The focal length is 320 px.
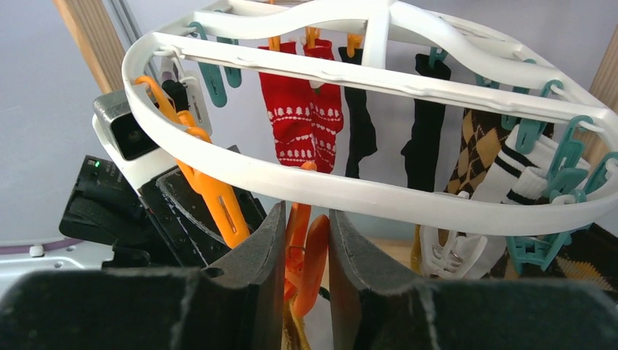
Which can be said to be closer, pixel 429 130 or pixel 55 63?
pixel 429 130

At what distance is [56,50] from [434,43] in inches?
32.03

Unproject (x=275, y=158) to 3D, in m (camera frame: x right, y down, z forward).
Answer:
(-0.105, -0.047, 0.904)

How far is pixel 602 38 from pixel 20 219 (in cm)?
112.9

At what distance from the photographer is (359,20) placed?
0.266 meters

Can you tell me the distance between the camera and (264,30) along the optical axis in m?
0.278

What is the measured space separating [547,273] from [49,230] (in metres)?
0.965

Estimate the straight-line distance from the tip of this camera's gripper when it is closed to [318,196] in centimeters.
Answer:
2.0

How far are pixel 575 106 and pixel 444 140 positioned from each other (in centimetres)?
32.6

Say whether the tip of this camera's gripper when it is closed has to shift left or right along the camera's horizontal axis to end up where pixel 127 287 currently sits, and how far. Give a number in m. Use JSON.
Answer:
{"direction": "left", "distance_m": 0.017}

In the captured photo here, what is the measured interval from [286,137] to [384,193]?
396 millimetres

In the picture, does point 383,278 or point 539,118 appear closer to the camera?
point 383,278

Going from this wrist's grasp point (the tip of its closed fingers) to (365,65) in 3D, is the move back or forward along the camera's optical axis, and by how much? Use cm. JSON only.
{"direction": "forward", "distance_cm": 8.3}

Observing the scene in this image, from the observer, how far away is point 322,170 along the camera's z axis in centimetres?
56.2

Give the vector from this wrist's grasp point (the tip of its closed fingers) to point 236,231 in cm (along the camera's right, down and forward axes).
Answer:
(-4.0, 1.4, 2.3)

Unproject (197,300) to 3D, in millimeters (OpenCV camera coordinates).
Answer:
(-14, 15, 38)

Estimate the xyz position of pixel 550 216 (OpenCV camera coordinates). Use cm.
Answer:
(10.9, 1.9, 14.2)

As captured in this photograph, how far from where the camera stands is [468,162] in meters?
0.442

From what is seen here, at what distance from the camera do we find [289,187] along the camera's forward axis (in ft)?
0.434

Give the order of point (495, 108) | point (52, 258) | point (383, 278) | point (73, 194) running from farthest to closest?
point (52, 258)
point (73, 194)
point (495, 108)
point (383, 278)

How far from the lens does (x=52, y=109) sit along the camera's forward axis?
2.325ft

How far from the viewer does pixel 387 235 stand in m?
0.680

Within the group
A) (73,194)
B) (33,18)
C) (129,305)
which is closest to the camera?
(129,305)

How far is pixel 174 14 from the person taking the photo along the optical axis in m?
0.749

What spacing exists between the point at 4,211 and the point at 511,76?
37.01 inches

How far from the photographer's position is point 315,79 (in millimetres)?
224

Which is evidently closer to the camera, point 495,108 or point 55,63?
point 495,108
